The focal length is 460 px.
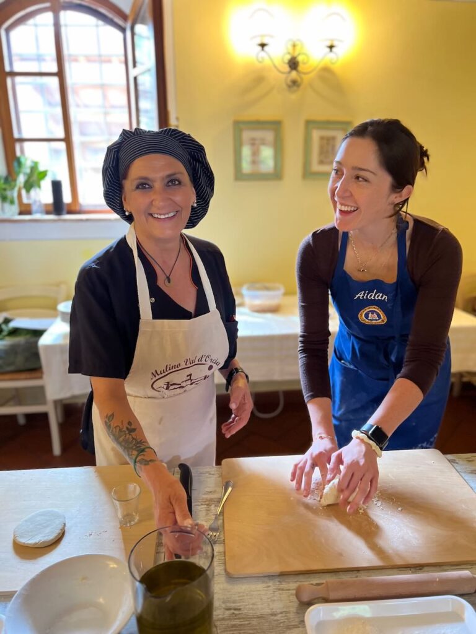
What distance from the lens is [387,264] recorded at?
125 centimetres

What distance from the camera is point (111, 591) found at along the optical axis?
2.37 ft

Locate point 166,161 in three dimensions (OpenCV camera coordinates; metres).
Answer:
(-0.16, -0.36, 1.06)

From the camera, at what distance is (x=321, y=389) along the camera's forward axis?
3.98 ft

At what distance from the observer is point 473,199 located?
3.01 metres

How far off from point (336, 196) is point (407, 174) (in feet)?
0.57

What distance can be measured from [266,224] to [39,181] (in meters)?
1.50

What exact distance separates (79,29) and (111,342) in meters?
2.89

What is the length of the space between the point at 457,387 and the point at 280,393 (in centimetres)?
123

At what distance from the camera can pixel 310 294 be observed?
127cm

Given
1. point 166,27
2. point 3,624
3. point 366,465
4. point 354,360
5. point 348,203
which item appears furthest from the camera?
point 166,27

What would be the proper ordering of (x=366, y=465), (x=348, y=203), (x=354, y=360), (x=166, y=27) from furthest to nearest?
(x=166, y=27) → (x=354, y=360) → (x=348, y=203) → (x=366, y=465)

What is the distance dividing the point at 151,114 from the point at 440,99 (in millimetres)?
1737

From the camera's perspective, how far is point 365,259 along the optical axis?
127 centimetres

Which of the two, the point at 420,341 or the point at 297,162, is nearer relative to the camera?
the point at 420,341

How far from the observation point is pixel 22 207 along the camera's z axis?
316cm

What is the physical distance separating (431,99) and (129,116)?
1956 mm

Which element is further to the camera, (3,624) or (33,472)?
(33,472)

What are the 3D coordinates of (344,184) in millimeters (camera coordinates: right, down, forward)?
(259, -321, 1116)

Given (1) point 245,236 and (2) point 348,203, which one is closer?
(2) point 348,203

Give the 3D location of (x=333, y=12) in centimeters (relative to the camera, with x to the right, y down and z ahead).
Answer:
(52, -166, 251)

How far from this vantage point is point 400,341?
4.23 feet

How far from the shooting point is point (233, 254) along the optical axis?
9.66 ft
